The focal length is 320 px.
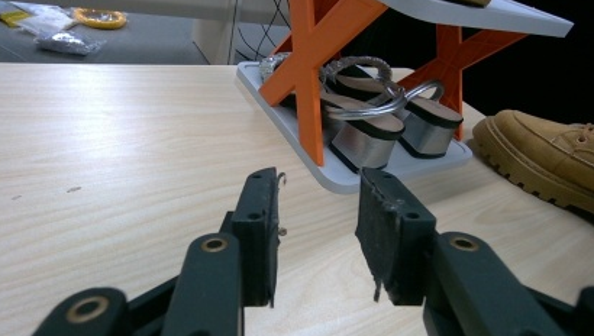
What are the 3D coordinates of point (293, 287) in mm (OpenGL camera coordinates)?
(-3, -81, -212)

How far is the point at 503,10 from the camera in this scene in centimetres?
23.3

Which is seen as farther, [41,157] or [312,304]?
[41,157]

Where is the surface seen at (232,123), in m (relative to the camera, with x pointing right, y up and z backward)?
(-0.070, 0.048, -0.342)

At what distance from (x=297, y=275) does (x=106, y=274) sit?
12.1cm

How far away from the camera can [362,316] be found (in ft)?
0.688

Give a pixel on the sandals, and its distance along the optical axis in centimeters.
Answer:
(378,128), 28.7 centimeters

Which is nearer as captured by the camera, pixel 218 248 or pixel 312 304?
pixel 218 248

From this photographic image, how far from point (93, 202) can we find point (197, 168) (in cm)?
8.3

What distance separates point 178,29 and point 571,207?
2297 millimetres

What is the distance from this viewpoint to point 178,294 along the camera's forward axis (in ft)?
0.180

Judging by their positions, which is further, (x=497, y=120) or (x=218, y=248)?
(x=497, y=120)

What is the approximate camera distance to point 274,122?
1.190 feet

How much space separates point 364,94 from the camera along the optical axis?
1.347ft

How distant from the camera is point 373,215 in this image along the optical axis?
94mm

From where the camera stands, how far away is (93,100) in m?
0.312

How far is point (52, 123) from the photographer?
10.75 inches

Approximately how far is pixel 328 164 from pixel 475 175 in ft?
0.686
